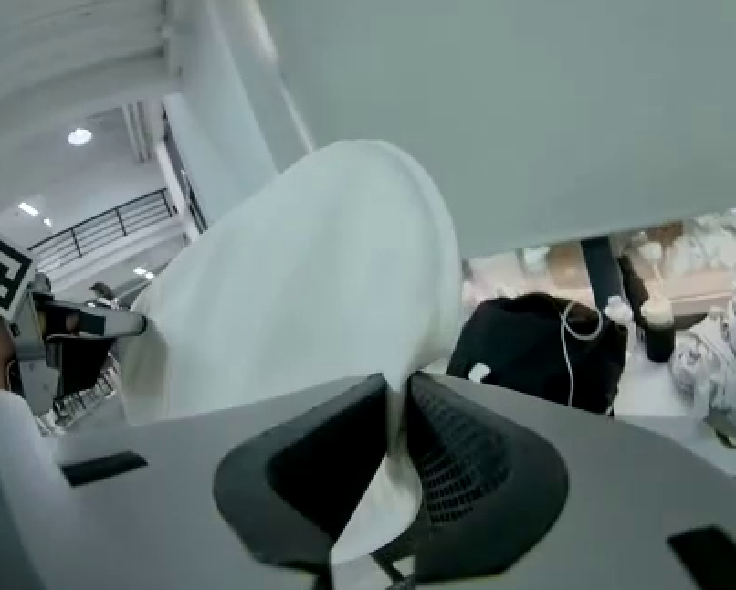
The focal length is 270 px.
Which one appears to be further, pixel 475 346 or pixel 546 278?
pixel 546 278

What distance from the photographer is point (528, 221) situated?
611 millimetres

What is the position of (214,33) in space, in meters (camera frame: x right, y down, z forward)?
(-0.800, -1.217, 0.889)

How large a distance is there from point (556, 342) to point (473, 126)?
54.1 centimetres

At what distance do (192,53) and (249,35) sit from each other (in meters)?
0.711

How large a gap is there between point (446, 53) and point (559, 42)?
0.927 ft

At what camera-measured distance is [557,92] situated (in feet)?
1.284

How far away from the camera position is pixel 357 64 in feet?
2.319

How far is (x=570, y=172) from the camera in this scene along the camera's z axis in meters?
0.470

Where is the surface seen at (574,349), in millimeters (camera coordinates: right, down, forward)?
(379, 117, 437)

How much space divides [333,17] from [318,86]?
27.4 centimetres

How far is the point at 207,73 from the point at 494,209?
5.564 feet

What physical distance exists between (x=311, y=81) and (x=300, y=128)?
0.227 meters

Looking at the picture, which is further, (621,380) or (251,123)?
(251,123)

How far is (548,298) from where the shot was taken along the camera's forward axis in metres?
0.466

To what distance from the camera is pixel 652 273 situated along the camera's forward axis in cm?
58.6

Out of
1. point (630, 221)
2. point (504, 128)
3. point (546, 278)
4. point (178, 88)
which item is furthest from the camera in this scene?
point (178, 88)

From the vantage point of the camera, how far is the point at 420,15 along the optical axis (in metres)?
0.476

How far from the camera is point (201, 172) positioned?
6.781 ft

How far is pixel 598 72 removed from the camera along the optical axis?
0.311 m

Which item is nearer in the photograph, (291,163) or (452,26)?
(452,26)

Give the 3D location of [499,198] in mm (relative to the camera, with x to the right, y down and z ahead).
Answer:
(345, -247, 637)

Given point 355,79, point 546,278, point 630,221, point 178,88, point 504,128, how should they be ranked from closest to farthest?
point 630,221, point 504,128, point 355,79, point 546,278, point 178,88
